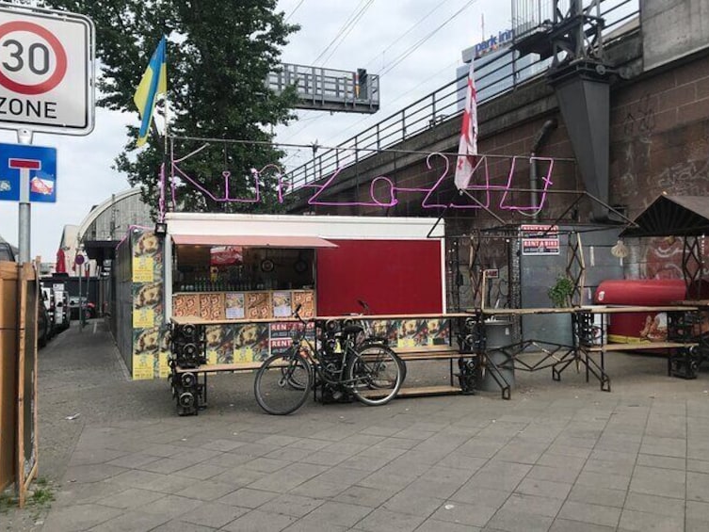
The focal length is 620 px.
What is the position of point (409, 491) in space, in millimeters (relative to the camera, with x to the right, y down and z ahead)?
(413, 1699, 4660)

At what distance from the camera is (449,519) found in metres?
4.10

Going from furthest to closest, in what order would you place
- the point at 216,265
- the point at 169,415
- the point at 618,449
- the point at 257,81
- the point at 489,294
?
the point at 257,81 → the point at 489,294 → the point at 216,265 → the point at 169,415 → the point at 618,449

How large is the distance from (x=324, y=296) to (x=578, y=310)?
496 cm

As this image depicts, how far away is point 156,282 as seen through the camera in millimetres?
10530

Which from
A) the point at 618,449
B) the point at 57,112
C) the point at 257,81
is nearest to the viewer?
the point at 57,112

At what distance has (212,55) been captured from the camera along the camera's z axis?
17688 mm

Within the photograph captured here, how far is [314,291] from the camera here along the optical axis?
38.6 feet

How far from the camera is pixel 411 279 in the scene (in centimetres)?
1250

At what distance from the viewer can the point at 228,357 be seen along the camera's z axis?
35.8 ft

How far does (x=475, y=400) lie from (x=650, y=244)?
21.6ft

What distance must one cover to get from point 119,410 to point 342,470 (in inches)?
158

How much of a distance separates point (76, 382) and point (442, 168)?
1207 centimetres

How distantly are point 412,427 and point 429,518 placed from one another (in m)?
2.54

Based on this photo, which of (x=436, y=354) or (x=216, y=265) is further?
(x=216, y=265)

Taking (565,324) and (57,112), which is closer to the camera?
(57,112)

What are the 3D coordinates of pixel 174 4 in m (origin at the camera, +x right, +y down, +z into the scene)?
(-5.09, -7.42, 17.63)

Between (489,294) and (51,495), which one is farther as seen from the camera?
(489,294)

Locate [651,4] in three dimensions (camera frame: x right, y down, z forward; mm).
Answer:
(5825, -5141, 12014)

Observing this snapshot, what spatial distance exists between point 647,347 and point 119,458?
7.30m

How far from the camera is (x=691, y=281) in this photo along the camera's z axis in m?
10.5

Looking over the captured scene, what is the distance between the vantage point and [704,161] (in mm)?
10987

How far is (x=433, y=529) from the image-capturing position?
395 centimetres
